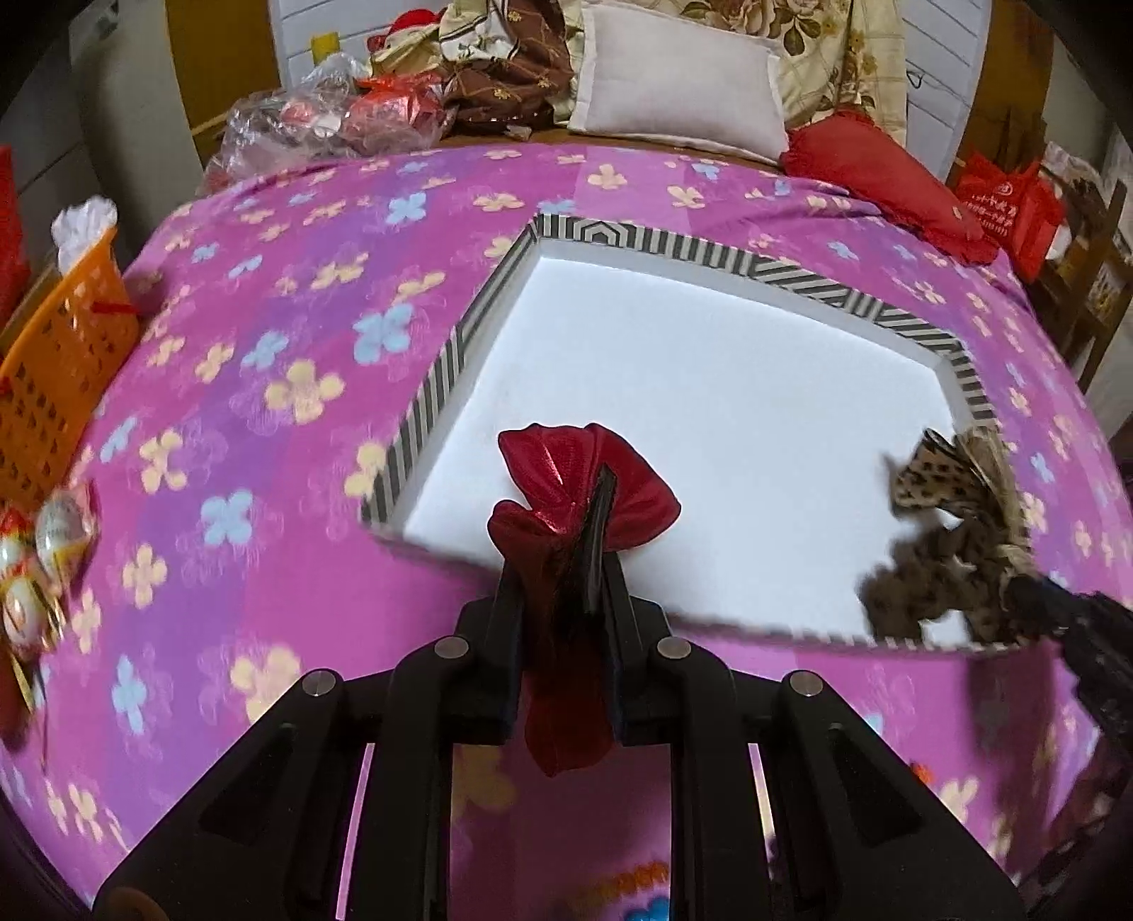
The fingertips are 38 mm off the bed.
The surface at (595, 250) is 16 mm above the bed.
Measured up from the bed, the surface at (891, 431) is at 0 mm.
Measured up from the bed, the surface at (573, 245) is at 17 mm.
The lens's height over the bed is 168 mm.
